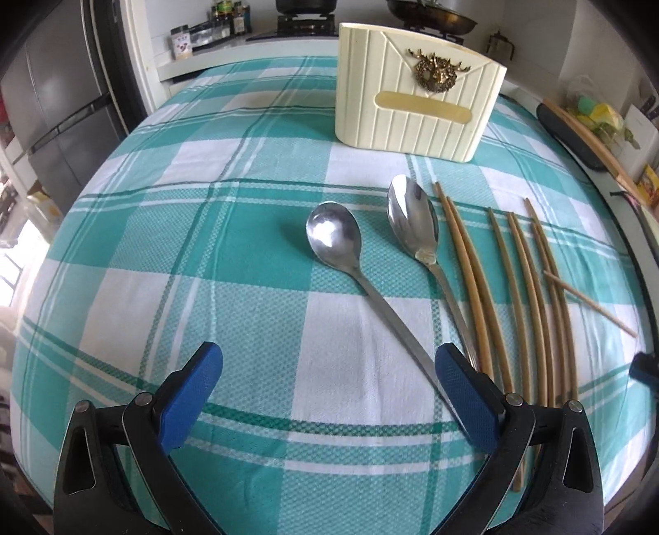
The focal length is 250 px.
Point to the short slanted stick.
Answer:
(593, 304)

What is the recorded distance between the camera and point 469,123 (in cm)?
19.1

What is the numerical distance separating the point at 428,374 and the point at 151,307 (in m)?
0.181

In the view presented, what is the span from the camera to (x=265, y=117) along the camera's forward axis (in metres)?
0.273

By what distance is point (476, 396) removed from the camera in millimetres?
68

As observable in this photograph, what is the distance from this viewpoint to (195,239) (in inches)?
6.78

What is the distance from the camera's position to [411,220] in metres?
0.163

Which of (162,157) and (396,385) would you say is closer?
(396,385)

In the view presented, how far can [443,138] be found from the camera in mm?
212

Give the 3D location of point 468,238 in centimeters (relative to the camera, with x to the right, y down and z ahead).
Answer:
(10.9, -2.7, 17.5)

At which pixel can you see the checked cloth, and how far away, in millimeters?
[231,263], 162 millimeters

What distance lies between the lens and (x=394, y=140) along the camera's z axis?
0.728ft

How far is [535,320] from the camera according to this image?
0.140 metres

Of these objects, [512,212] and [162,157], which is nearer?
[512,212]

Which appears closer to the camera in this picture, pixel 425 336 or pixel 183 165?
pixel 425 336

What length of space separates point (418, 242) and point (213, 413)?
6.47 inches

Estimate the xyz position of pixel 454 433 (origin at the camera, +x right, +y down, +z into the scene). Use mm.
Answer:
(71, 90, 108)

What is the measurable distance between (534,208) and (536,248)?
0.069 metres

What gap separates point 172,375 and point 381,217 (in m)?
0.167
